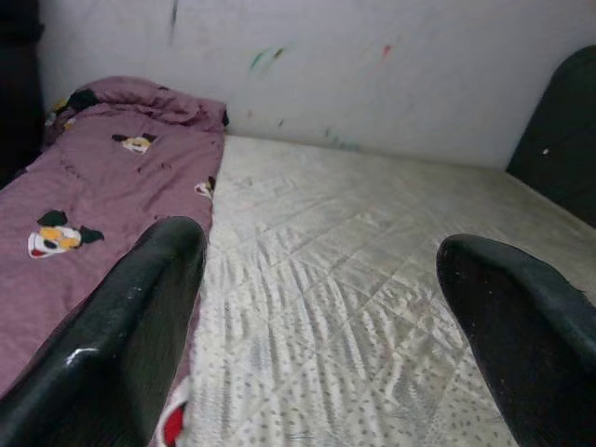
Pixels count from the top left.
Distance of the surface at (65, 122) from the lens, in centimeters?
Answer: around 110.3 centimeters
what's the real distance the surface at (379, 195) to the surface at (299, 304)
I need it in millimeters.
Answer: around 578 millimeters
